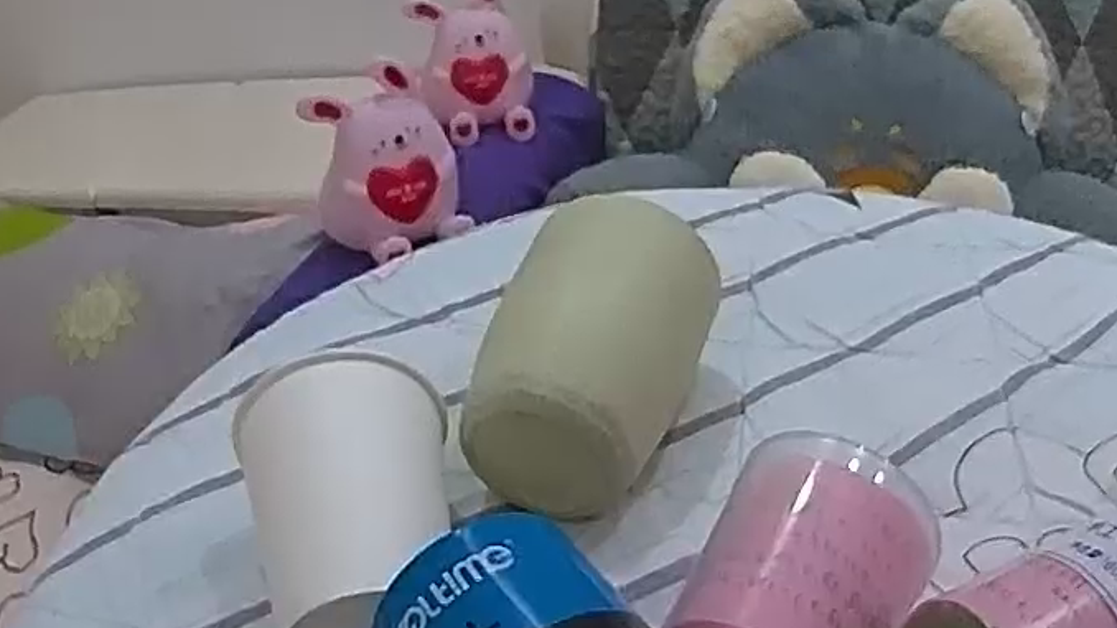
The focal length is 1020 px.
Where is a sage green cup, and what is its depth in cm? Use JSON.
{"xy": [603, 318], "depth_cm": 33.9}
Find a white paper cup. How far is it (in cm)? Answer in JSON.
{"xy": [338, 437], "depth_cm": 29.2}
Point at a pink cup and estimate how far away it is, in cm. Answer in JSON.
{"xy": [822, 549], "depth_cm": 25.8}
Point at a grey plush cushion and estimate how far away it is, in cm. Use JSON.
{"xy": [53, 342], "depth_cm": 104.4}
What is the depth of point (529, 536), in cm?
25.8
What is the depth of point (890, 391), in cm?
39.4
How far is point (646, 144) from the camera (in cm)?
110.4
